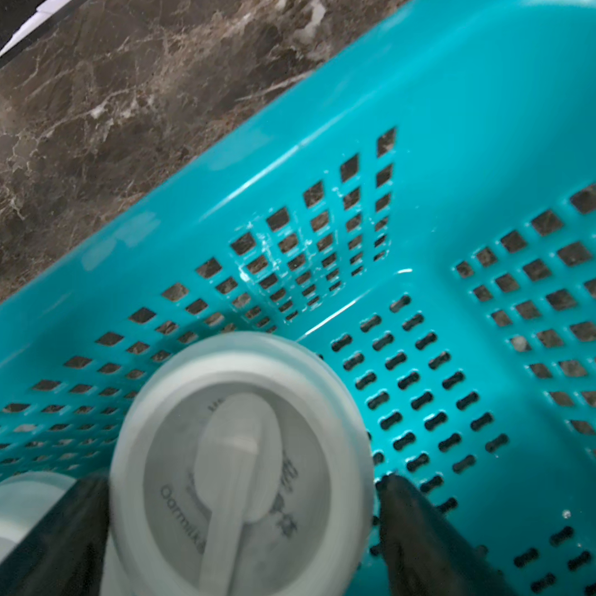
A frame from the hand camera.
Prompt: What's the approach distance from the fingertips to the turquoise basket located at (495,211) (centimeters)?
Response: 5.4

Prompt: State whether the turquoise basket appears left or right of the gripper.
Response: right

Prompt: What vertical correction in the tool frame aligns the tool tip with the turquoise basket (centimeters)?
Response: 5.2 up

